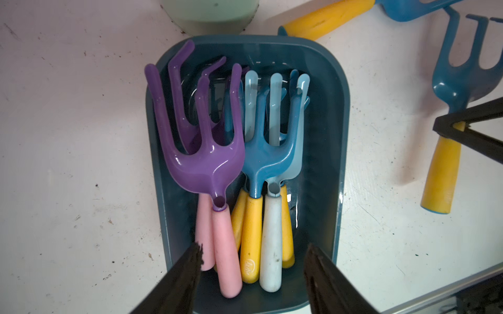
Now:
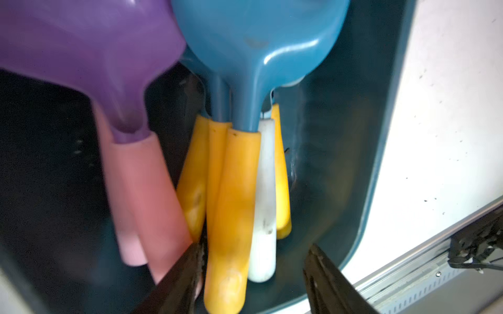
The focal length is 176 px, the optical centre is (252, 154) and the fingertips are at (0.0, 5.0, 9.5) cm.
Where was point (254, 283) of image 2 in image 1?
[266, 292]
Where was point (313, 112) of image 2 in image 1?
[308, 186]
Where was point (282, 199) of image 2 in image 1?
[287, 242]
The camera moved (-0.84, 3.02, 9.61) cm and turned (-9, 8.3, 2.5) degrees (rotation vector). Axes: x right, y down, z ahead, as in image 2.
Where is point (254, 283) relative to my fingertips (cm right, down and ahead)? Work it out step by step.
Same point in image 1: (266, 292)
Lens distortion: small, but non-square pixels can throw off triangulation
Estimated depth ≈ 12.4 cm
Right of the camera ≈ 0.2 cm
Down from the camera ≈ 8.5 cm
Offset = (right, down, depth) − fingertips = (0.2, 8.5, 12.4) − (0.0, 5.0, 9.5) = (0.2, 3.5, 2.9) cm
If I closed now, would that point be between the fingertips? no
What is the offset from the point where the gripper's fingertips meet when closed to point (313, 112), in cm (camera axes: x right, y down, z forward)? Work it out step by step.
Same point in image 1: (308, 186)
Lens distortion: small, but non-square pixels can throw off triangulation
Estimated depth ≈ 13.1 cm
Right of the camera ≈ 4.6 cm
Down from the camera ≈ -2.9 cm
Offset = (right, down, depth) − fingertips = (4.6, -2.9, 13.1) − (0.0, 5.0, 9.5) = (4.6, -7.9, 3.6) cm
If I closed now, would that point be between the fingertips? no
